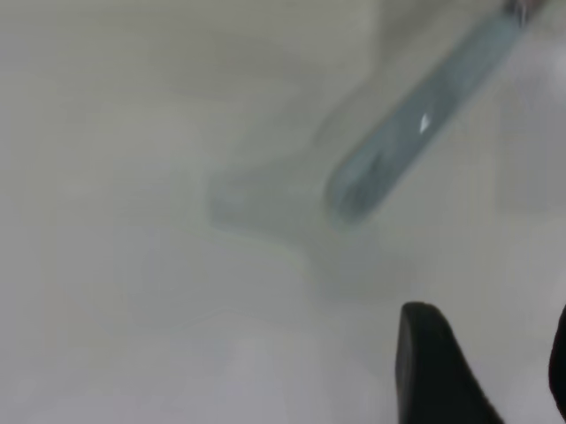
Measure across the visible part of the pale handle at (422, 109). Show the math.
Physical span: about 1.5 cm
Endpoints: (407, 95), (440, 127)
Apparent span = sqrt((440 - 407)^2 + (127 - 95)^2) = 46 px
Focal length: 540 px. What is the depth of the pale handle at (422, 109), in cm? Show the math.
Depth = focal length * physical span / apparent span = 540 * 1.5 / 46 = 17.6 cm
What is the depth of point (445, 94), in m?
0.169
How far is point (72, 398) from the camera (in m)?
0.250
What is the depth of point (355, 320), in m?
0.211
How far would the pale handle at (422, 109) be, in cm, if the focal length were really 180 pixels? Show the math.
Depth = focal length * physical span / apparent span = 180 * 1.5 / 46 = 5.9 cm
